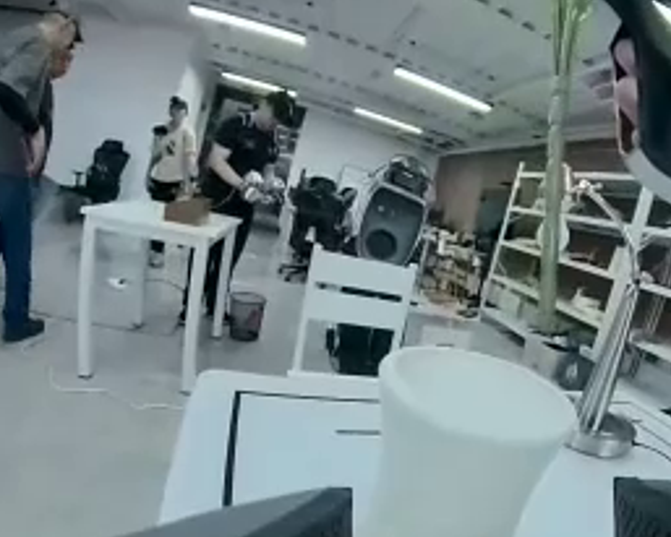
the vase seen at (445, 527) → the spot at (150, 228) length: 1.83 metres
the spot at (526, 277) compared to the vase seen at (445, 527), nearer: The vase seen at (445, 527)
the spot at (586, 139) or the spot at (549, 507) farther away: The spot at (586, 139)
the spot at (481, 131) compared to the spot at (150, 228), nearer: The spot at (150, 228)
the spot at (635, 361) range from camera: 2.45 metres
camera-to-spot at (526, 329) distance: 3.74 metres
